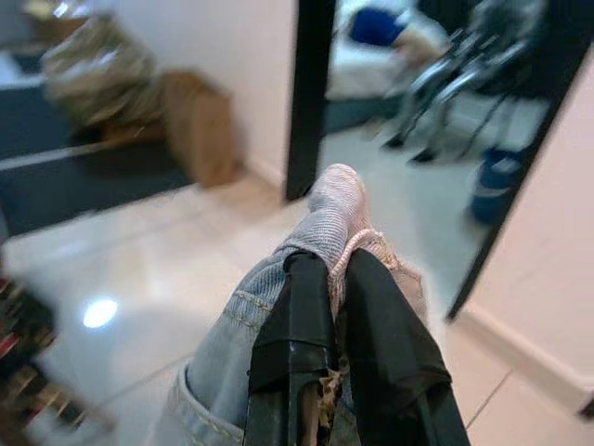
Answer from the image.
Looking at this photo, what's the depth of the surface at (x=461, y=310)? Approximately 1.032 m
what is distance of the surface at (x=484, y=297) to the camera Approximately 0.973 m
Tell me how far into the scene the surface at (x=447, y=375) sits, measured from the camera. Approximately 0.070 m
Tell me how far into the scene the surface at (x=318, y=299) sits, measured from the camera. Approximately 0.075 m
